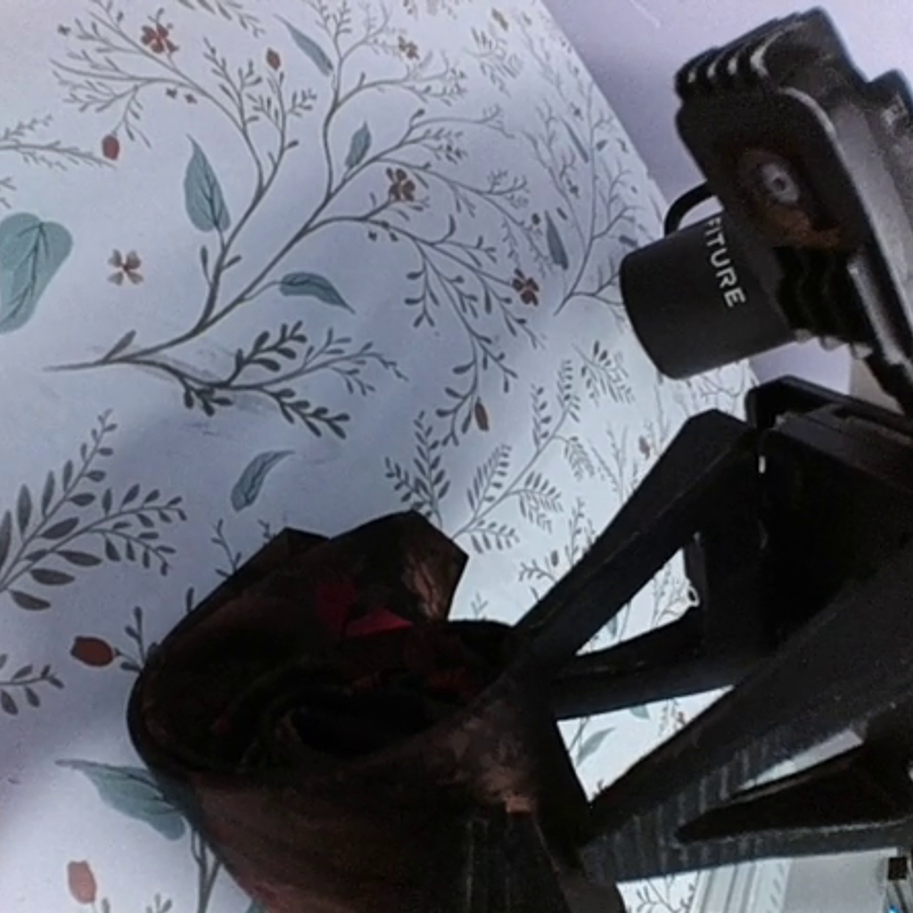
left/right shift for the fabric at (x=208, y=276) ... 7.6cm to the left
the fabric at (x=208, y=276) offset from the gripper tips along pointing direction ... 11.9cm
